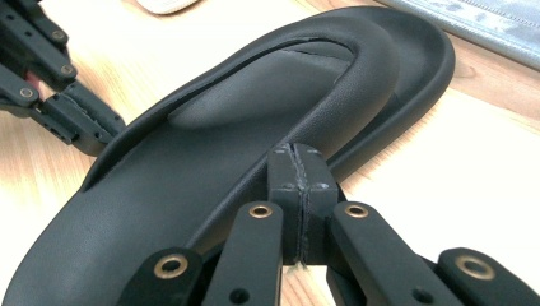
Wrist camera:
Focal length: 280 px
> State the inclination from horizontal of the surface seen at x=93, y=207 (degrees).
4 deg
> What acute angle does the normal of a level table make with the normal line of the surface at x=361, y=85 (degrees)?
35 deg
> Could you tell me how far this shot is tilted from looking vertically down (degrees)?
31 deg
